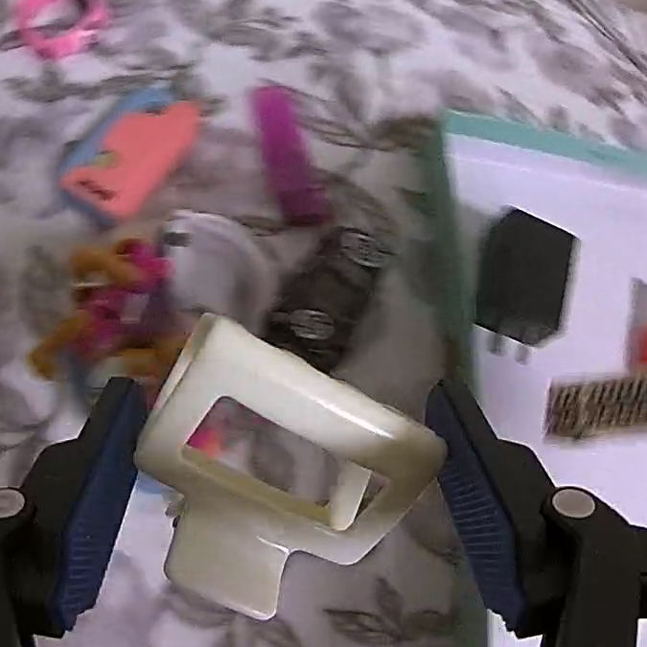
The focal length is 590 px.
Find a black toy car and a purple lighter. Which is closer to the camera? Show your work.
Black toy car: pixel (333, 296), depth: about 21.8 cm
Purple lighter: pixel (288, 155), depth: about 28.1 cm
Compare the depths: 21.8 < 28.1
Closer: black toy car
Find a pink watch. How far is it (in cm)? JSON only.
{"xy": [57, 18], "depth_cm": 31.3}
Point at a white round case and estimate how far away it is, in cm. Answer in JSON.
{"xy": [211, 257], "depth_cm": 25.1}
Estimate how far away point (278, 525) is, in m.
0.108
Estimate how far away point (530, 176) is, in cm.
31.3
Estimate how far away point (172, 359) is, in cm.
17.6
